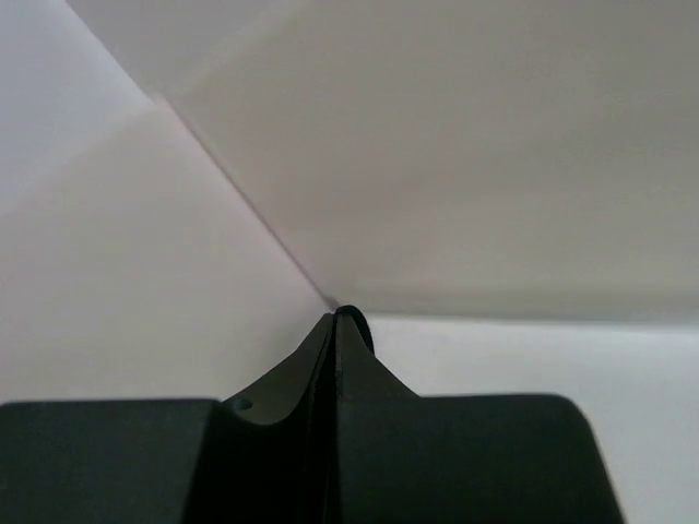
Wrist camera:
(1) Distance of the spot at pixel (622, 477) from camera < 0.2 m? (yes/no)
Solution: No
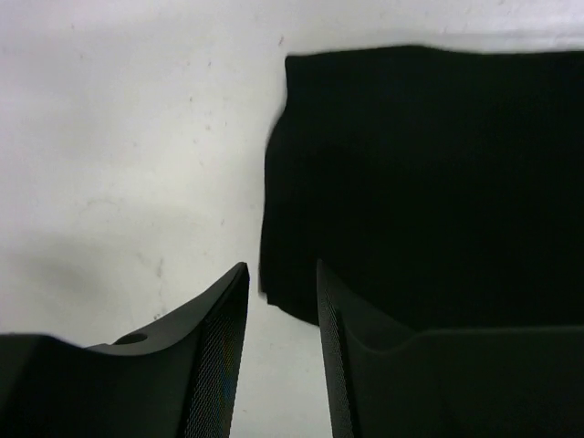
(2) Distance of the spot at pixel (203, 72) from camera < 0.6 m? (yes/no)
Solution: Yes
